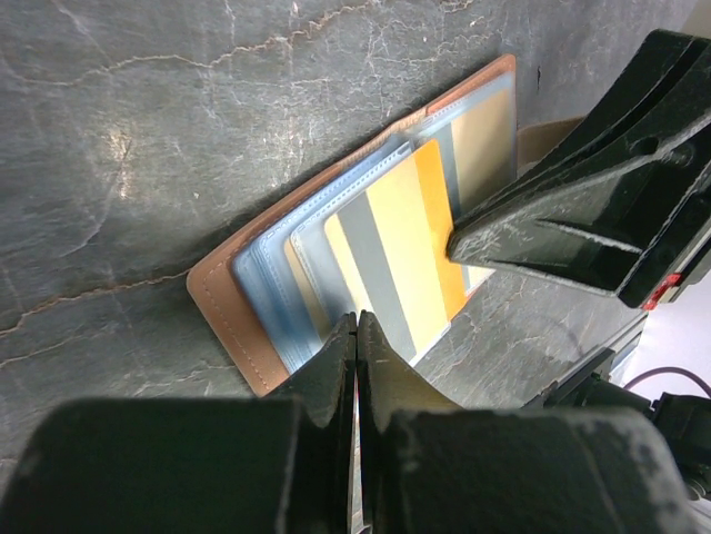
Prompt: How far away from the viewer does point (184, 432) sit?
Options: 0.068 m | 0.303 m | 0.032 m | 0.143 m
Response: 0.032 m

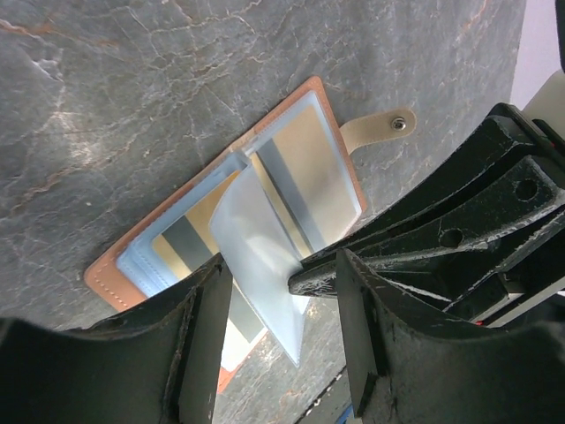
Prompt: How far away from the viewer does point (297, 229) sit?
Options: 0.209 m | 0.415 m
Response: 0.209 m

